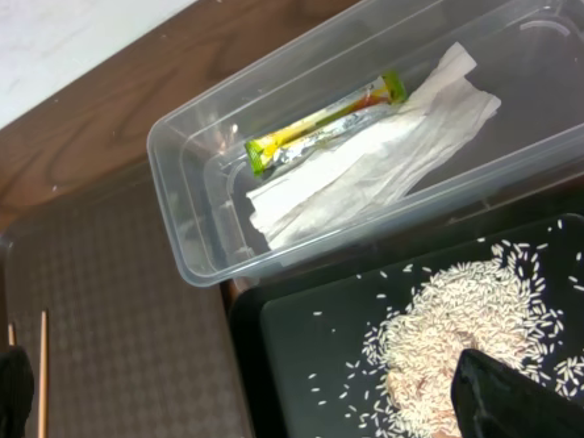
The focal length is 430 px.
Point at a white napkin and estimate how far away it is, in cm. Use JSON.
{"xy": [355, 176], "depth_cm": 34.1}
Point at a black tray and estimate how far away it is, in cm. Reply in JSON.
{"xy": [288, 347], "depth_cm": 35.5}
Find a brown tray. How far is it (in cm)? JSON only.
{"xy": [145, 396], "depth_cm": 40.0}
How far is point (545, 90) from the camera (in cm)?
30.5
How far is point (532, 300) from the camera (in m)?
0.289
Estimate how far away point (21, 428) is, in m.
0.087
